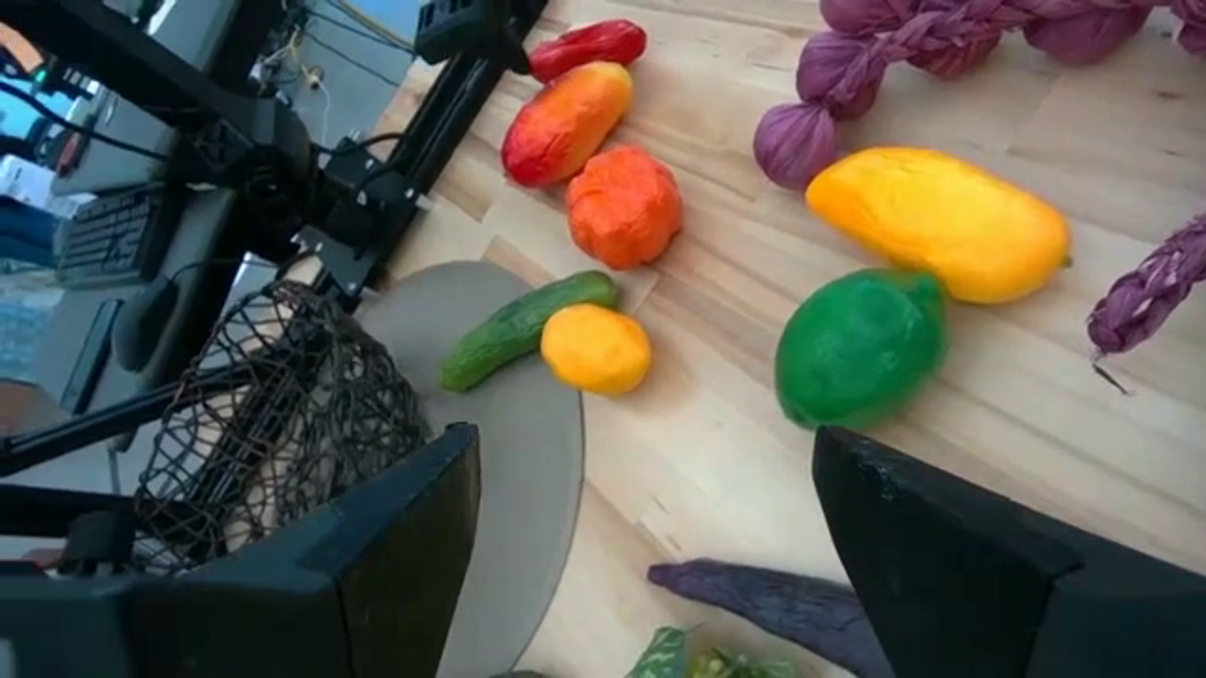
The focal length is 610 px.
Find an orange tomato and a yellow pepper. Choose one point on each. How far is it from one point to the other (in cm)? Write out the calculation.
Orange tomato: at (622, 204), depth ~ 37.6 cm
Yellow pepper: at (943, 225), depth ~ 26.9 cm
Difference across the image ~ 14.2 cm
Depth difference = 37.6 - 26.9 = 10.7 cm
Distance = sqrt(difference across the image**2 + depth difference**2) = sqrt(14.2**2 + 10.7**2) = 17.8 cm
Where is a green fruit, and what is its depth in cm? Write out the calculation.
Location: (858, 349)
Edges: (858, 272), (864, 423)
Apparent span = sqrt((864 - 858)**2 + (423 - 272)**2) = 151 px
True span ~ 6.7 cm
Distance from the camera = focal length * true span / apparent span = 610 * 6.7 / 151 = 27.1 cm
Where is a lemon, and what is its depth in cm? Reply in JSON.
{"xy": [594, 349], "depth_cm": 36.2}
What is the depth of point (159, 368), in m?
0.730
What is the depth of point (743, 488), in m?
0.333
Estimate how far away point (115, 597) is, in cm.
3.4
